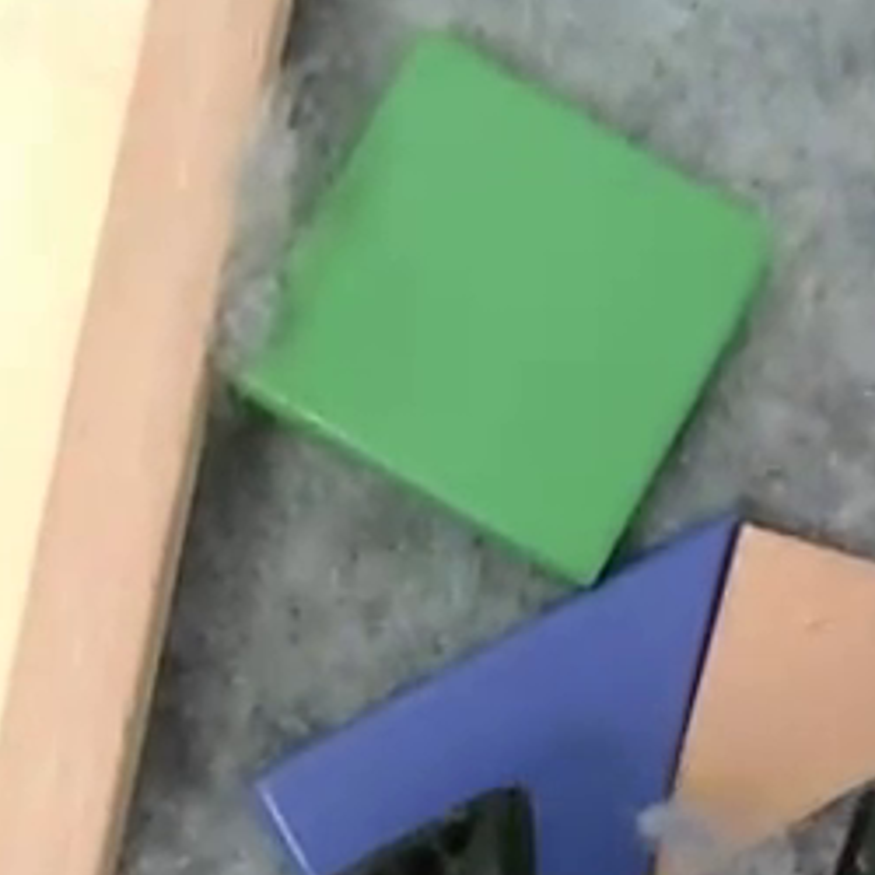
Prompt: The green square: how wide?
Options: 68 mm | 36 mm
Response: 36 mm

